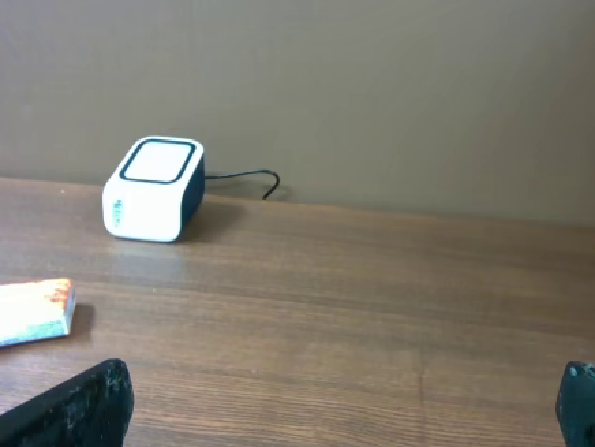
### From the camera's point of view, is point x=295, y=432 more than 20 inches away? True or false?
False.

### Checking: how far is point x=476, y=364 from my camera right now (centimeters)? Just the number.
35.6

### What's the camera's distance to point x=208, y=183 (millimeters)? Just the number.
661

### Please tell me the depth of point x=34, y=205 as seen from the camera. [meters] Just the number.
0.598

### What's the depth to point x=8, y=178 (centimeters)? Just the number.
70.0

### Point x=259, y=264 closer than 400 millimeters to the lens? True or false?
False.

